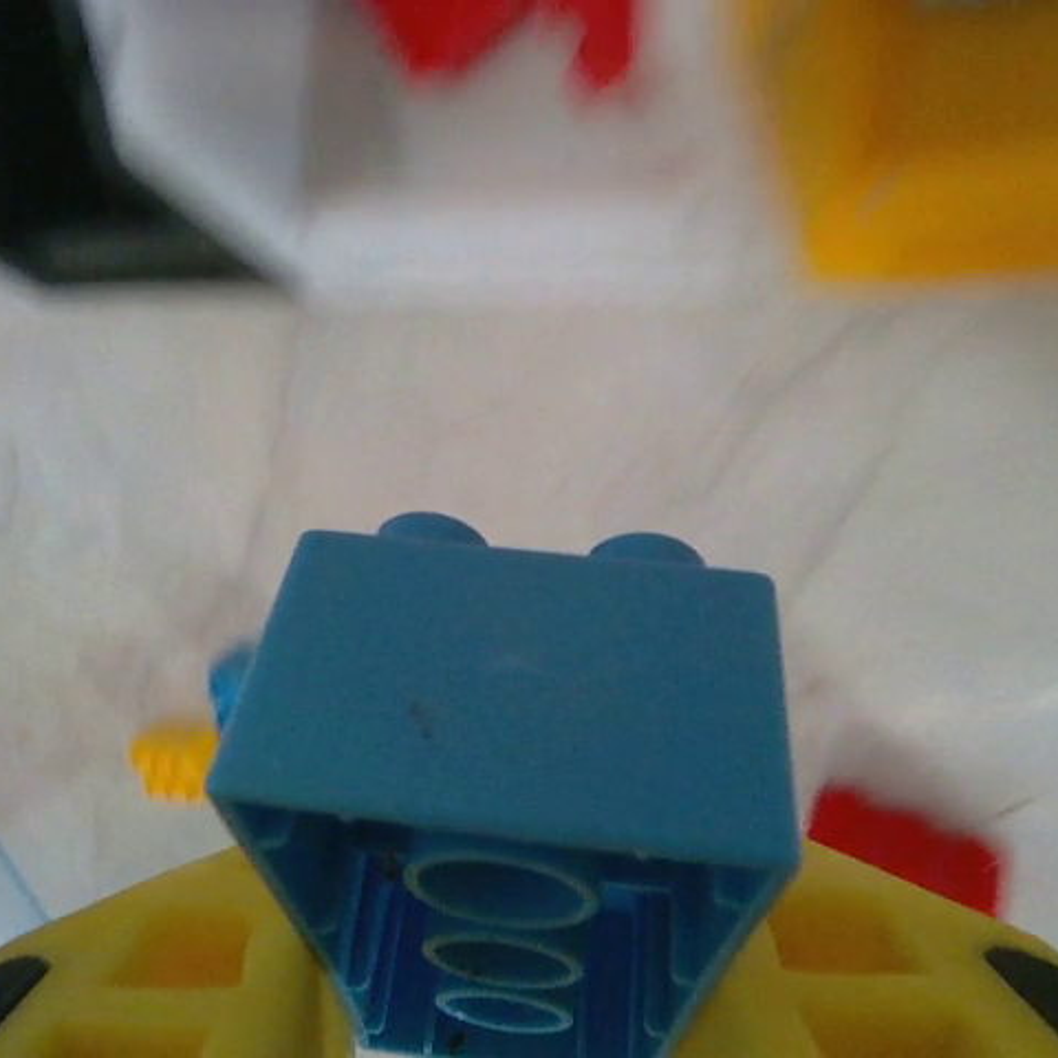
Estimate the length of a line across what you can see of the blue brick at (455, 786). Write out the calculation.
Physical span ≈ 3.4 cm
Endpoints: (215, 765), (795, 817)
Apparent span = √((795 − 215)² + (817 − 765)²) = 582 px
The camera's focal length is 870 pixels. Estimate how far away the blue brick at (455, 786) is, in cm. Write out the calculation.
Depth = focal length × physical span ÷ apparent span = 870 × 3.4 ÷ 582 = 5.1 cm
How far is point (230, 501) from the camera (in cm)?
32.7
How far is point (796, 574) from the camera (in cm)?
22.1
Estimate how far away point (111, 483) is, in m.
0.363
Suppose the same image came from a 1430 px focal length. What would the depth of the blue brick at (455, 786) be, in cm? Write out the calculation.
Depth = focal length × physical span ÷ apparent span = 1430 × 3.4 ÷ 582 = 8.4 cm
